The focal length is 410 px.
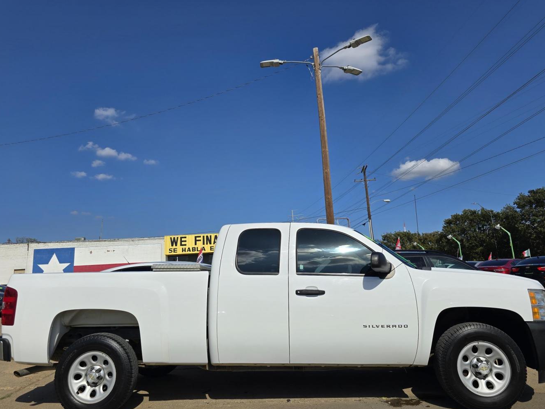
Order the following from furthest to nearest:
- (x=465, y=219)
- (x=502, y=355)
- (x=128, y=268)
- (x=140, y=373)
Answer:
(x=465, y=219) → (x=128, y=268) → (x=140, y=373) → (x=502, y=355)

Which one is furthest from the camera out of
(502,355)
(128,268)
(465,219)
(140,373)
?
(465,219)

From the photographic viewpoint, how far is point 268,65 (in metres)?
12.9

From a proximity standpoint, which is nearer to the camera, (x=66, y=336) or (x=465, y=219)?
(x=66, y=336)

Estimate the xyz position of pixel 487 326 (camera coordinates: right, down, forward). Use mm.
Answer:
(2231, 1268, 4260)

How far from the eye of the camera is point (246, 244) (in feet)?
15.1

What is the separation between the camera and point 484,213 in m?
67.1

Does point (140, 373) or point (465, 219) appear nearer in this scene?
point (140, 373)

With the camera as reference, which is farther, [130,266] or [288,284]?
[130,266]

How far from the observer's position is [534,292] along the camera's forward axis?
170 inches

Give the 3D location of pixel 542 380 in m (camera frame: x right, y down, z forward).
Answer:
(2.81, 1.83, 4.27)

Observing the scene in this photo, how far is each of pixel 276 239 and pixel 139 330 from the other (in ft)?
6.06

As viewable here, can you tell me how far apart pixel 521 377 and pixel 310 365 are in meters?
2.12

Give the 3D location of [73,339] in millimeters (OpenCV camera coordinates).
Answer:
(-2342, 1587, 4833)

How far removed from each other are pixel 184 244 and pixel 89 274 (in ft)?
124

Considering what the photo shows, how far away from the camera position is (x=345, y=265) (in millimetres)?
4455

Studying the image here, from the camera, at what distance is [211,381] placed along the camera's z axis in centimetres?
561

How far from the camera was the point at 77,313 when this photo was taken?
4646 mm

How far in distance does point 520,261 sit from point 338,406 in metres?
15.8

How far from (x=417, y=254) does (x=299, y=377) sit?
5.01 m

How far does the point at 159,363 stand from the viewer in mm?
4403

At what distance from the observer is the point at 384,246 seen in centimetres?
480

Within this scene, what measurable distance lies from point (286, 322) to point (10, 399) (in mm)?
3714
